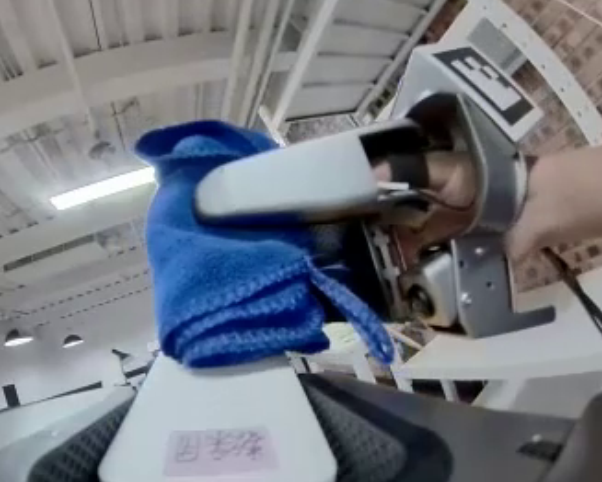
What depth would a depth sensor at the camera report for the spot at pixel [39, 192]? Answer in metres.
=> 1.84 m
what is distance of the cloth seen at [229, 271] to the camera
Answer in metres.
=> 0.10 m
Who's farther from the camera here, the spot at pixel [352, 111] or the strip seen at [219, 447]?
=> the spot at pixel [352, 111]
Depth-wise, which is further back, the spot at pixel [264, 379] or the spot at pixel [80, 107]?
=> the spot at pixel [80, 107]
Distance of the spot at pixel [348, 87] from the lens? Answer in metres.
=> 1.39 m
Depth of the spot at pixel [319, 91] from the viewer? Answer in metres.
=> 1.30 m
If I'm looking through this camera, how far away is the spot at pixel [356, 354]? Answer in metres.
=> 1.32 m
